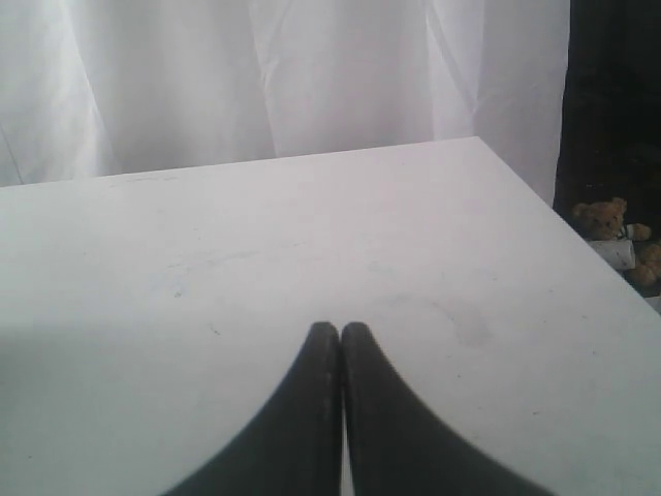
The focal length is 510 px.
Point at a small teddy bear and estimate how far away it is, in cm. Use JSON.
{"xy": [600, 221], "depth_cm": 169.0}
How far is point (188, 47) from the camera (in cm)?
71.7
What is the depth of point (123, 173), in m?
0.80
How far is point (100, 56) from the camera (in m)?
0.71
